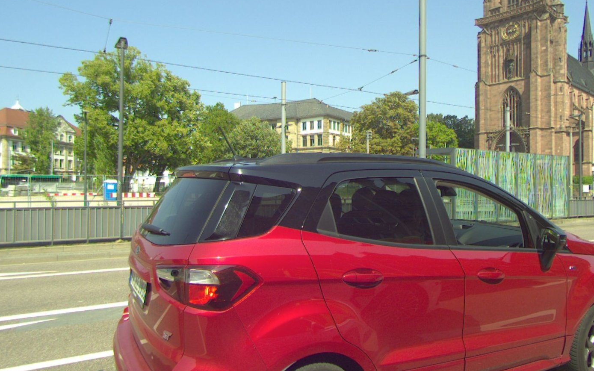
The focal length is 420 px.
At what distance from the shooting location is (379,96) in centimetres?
7876

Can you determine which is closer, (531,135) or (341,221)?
(341,221)

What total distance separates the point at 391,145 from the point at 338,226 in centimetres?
7487

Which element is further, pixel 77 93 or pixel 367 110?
pixel 367 110

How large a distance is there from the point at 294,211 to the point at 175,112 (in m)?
67.6

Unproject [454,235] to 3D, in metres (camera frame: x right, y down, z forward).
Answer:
(1.25, 0.39, 3.39)

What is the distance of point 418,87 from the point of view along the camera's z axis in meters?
14.8

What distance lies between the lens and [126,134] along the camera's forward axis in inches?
2220

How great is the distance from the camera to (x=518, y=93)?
77464mm

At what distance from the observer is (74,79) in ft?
181

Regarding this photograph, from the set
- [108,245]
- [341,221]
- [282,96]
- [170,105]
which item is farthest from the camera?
[170,105]

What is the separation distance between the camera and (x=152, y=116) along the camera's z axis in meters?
60.7

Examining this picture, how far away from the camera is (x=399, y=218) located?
2817 mm

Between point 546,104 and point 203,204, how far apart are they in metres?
85.9

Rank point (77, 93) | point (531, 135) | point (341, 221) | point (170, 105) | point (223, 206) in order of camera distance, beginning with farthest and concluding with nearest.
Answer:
point (531, 135), point (170, 105), point (77, 93), point (341, 221), point (223, 206)

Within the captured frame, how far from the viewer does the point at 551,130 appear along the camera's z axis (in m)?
79.8

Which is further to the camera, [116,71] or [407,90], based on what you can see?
[407,90]

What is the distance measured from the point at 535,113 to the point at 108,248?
8118 cm

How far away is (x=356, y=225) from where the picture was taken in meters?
3.22

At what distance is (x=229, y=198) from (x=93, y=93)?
6284 cm

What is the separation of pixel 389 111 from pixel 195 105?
1363 inches

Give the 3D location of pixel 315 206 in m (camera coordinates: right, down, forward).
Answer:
(0.09, 0.10, 2.13)

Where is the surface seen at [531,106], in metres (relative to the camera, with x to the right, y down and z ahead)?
(41.05, -13.34, 74.48)
